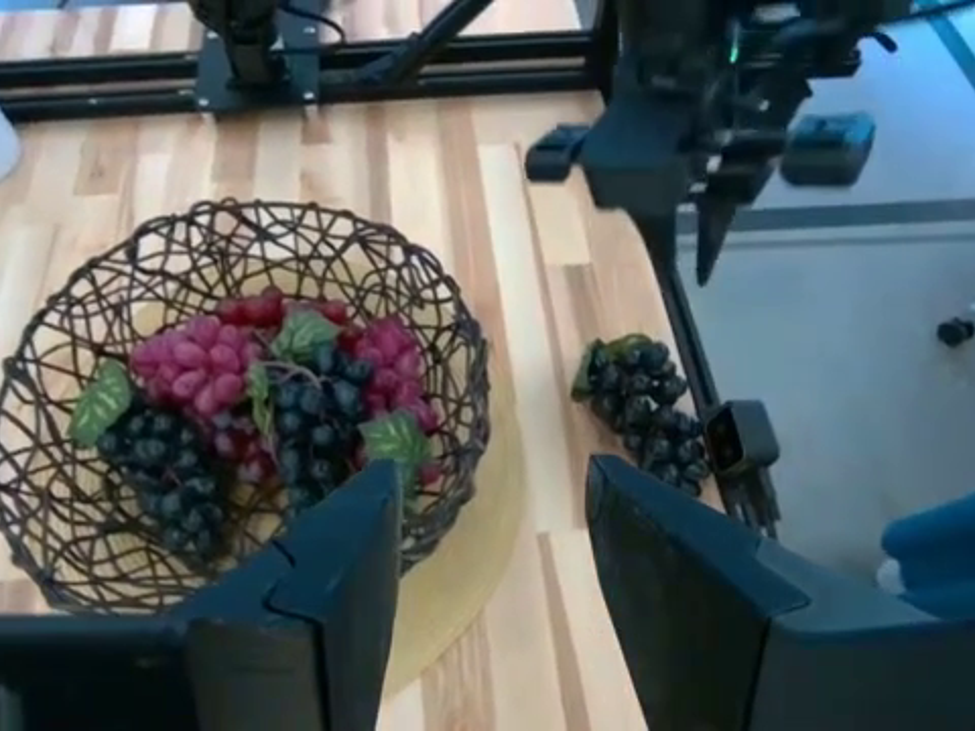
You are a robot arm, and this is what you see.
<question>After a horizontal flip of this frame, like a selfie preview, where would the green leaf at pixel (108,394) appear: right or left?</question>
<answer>right</answer>
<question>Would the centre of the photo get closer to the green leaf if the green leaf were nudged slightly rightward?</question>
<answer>yes</answer>
